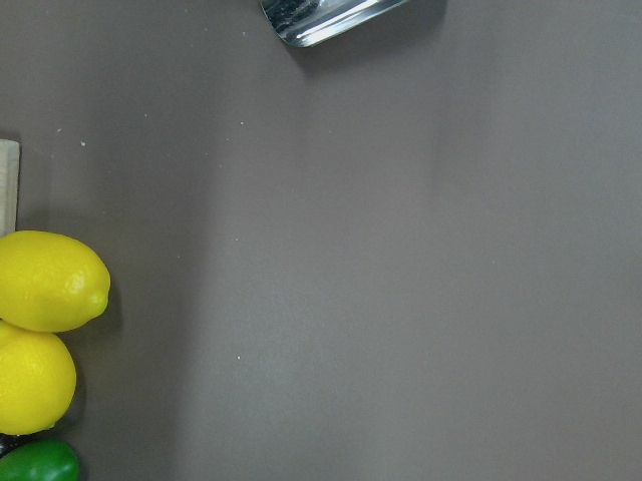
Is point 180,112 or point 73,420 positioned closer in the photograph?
point 180,112

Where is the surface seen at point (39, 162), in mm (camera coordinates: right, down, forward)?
(-211, -57, 346)

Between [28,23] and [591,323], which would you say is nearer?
[28,23]

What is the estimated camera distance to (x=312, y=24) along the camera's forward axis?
32.1 centimetres

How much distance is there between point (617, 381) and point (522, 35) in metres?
0.284

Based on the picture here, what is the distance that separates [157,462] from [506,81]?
405 millimetres

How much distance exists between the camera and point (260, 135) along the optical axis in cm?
34.6

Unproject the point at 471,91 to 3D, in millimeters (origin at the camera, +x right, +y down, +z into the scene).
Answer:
(111, -110, 344)

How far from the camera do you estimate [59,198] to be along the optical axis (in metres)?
0.350

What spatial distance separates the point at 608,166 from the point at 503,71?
11.0 cm

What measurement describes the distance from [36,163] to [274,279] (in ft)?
0.648

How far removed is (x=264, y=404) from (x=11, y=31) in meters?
0.338

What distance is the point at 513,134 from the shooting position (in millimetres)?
349

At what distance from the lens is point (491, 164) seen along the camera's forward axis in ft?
1.154

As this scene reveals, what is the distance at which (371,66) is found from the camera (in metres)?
0.341

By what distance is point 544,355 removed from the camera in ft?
1.223

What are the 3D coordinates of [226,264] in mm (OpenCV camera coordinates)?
(-74, 19, 359)

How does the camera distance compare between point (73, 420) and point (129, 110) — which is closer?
point (129, 110)

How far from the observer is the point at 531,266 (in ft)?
1.191

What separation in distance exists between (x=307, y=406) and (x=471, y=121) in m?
0.257

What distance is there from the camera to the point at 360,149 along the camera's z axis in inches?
13.73
